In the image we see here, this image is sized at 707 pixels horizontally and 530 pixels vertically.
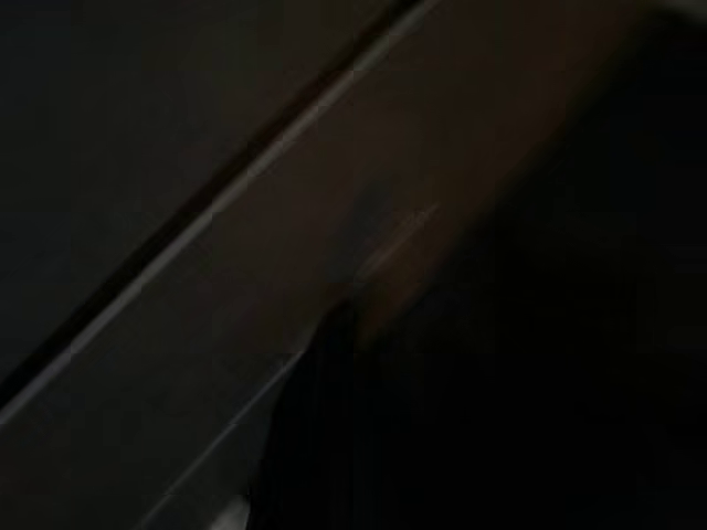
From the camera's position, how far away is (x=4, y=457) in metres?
0.223
